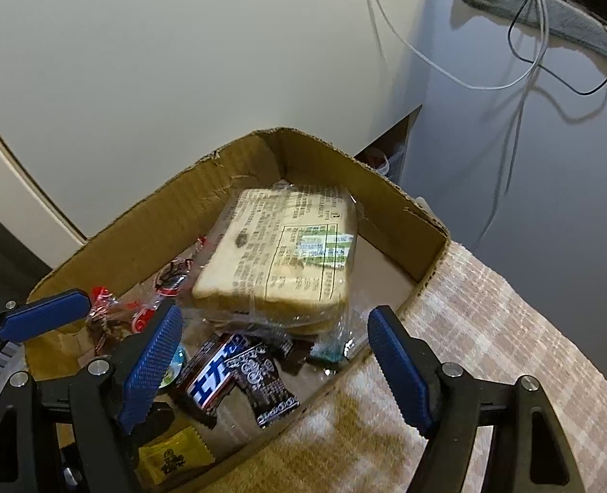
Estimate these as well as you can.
The z-distance from the camera to the point at (386, 263) is 22 cm.
In this image, the depth of the point at (465, 240) is roughly 71 cm.
Seen from the camera, the point at (460, 356) lies at a depth of 18 cm.
The real-world distance between the point at (460, 356) and the point at (386, 263) is approximately 9 cm.
Measured from the camera, the closer of the point at (144, 367) and the point at (256, 147) is the point at (144, 367).
From where the picture was taken, the point at (282, 396) is about 16 cm away.
The point at (297, 248) lies at roughly 16 cm from the camera.
The estimated distance from the point at (144, 367) to the point at (256, 147) is 20 cm.
